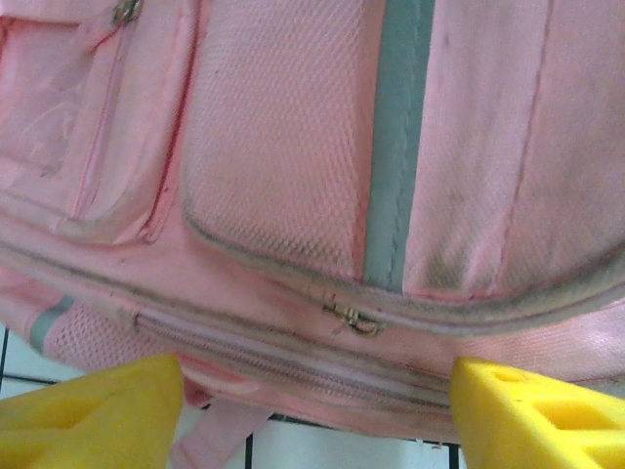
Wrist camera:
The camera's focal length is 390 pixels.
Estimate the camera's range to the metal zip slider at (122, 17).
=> 160 mm
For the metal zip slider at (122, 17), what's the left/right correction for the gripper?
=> left: 81 mm
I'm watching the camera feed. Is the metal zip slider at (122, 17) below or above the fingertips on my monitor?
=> above
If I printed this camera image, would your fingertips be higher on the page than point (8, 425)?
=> yes
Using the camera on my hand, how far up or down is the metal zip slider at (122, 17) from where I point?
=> up: 83 mm
